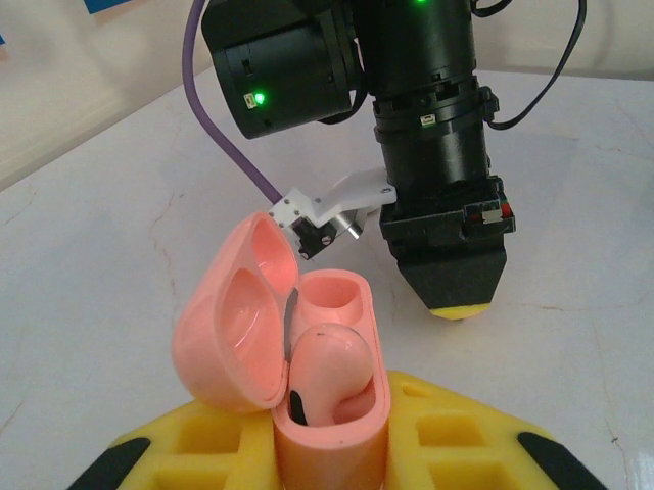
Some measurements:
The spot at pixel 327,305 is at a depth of 0.105 m.
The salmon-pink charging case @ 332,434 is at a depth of 0.064 m.
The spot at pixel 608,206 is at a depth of 0.350 m.
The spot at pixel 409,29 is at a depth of 0.181 m.
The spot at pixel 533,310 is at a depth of 0.279 m.
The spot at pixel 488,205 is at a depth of 0.196 m.
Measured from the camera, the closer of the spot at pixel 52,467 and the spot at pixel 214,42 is the spot at pixel 214,42.
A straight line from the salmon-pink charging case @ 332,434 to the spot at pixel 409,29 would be 0.177 m long.
